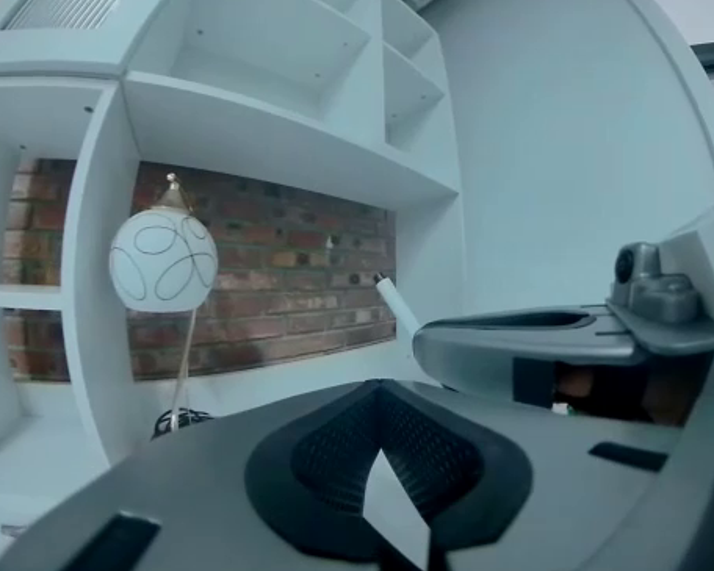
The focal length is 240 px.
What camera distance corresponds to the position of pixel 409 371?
0.678 meters

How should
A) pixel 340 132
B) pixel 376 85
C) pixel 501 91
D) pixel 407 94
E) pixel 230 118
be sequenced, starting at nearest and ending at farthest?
pixel 230 118 < pixel 340 132 < pixel 376 85 < pixel 407 94 < pixel 501 91

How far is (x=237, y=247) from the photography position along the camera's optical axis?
52.8 centimetres

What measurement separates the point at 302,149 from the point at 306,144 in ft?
0.061

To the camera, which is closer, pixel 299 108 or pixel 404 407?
pixel 404 407

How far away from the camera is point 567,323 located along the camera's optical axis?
3.82 inches

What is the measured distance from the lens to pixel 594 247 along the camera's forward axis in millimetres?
521

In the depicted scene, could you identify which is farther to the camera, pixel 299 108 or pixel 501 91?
pixel 501 91

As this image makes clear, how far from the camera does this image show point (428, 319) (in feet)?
2.181

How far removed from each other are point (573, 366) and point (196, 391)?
558 millimetres

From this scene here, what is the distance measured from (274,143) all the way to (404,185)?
31.3 cm

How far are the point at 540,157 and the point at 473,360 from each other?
0.914m

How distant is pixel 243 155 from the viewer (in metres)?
0.375

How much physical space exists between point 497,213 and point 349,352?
715 millimetres

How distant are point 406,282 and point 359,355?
0.864 ft

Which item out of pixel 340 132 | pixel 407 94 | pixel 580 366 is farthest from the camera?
pixel 407 94

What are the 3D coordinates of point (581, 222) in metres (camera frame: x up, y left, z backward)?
(0.183, -0.704, -0.543)

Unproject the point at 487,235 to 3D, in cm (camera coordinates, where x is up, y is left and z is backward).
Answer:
(18.6, -49.7, -80.8)

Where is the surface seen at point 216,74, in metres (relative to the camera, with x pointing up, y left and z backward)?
(0.487, 0.344, -0.390)

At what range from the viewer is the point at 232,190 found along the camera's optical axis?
0.510 meters

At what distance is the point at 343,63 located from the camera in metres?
0.440

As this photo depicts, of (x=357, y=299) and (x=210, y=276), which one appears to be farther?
(x=357, y=299)

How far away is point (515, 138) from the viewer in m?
0.669
